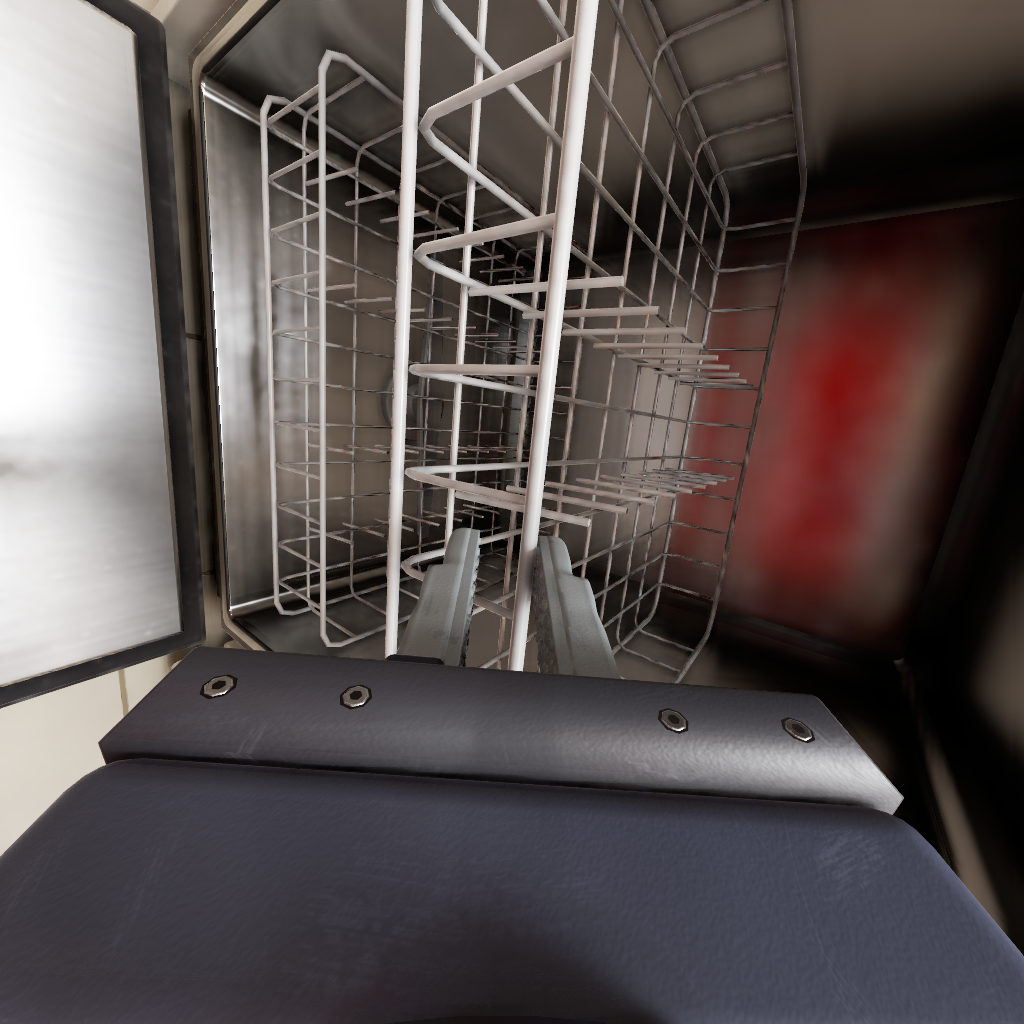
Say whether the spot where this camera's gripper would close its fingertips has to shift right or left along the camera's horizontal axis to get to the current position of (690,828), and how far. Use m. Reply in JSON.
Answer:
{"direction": "right", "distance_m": 0.024}

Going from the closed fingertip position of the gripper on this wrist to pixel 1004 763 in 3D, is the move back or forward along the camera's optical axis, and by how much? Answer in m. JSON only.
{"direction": "forward", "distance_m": 0.124}

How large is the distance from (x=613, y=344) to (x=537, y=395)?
0.634 feet

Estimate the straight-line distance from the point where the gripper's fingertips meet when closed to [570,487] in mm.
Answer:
136

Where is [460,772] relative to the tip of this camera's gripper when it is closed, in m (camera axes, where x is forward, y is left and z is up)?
(-0.106, 0.005, -0.019)

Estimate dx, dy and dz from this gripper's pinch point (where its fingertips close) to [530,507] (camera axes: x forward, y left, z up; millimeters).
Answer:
(-15, -9, 18)

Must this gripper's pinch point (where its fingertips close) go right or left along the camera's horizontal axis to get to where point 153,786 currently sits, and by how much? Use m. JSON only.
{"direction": "left", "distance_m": 0.040}

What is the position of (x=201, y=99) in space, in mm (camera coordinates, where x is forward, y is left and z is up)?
(399, 293, 389)

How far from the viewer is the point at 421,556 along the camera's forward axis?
21.4 cm

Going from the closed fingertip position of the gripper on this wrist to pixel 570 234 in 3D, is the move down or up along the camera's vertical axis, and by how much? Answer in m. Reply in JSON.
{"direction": "up", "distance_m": 0.102}

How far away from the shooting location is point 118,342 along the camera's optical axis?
371mm

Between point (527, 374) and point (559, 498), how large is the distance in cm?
10.9

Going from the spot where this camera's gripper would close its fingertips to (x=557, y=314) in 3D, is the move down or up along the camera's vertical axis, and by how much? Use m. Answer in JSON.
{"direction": "up", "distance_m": 0.079}

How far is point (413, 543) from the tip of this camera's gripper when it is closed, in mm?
590

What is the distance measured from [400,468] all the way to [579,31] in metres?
0.152

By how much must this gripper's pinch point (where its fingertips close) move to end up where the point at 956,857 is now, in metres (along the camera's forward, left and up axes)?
(0.128, -0.308, -0.221)

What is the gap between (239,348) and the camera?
0.463 meters

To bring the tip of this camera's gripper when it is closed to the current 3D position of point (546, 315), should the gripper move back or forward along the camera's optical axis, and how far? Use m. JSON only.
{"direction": "back", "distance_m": 0.027}

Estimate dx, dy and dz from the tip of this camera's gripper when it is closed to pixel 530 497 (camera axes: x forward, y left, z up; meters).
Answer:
(-0.016, -0.009, 0.022)

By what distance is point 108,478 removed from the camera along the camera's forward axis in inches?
15.10
